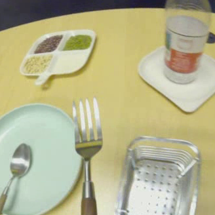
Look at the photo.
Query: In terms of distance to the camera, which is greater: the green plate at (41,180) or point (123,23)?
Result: point (123,23)
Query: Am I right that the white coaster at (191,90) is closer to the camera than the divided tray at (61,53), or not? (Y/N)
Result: Y
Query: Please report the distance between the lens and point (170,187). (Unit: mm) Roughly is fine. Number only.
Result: 248
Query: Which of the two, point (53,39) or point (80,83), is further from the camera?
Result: point (53,39)
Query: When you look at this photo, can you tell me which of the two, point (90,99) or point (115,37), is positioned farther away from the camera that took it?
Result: point (115,37)
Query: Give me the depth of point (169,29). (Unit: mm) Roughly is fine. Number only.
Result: 274
